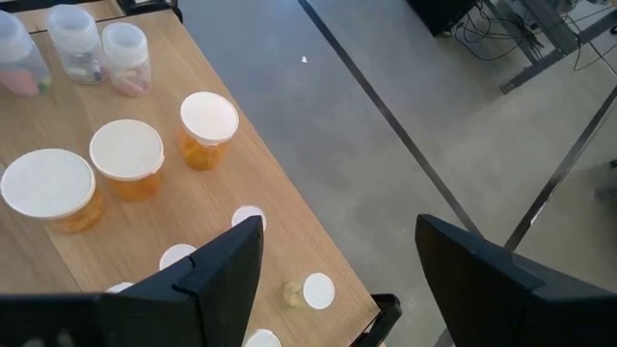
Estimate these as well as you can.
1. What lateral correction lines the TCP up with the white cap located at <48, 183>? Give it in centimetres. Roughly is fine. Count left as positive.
18
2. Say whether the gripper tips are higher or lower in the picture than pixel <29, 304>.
higher
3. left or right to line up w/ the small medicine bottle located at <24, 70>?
left
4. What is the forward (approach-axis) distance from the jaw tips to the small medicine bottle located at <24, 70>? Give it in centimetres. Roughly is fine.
15
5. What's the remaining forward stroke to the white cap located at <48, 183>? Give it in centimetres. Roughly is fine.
8
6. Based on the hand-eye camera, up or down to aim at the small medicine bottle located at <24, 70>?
up
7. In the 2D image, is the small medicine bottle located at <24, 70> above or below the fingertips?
above
